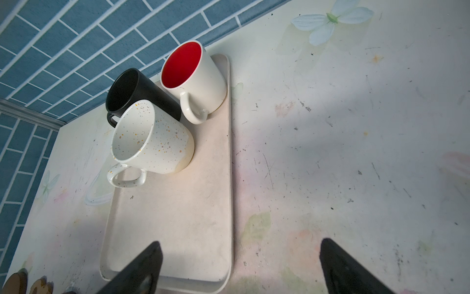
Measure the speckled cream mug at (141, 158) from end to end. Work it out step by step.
True span: about 12.9 cm
Edge pixels: (122, 187), (171, 116)
Span in pixels = sqrt((171 - 122)^2 + (187 - 116)^2) = 86 px
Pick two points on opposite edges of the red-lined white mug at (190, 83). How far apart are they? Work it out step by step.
True span: about 8.0 cm
Edge pixels: (174, 96), (215, 65)
Span in pixels = sqrt((215 - 174)^2 + (96 - 65)^2) = 51 px
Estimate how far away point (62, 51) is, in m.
0.41
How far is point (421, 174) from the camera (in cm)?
16.7
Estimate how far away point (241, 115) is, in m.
0.28
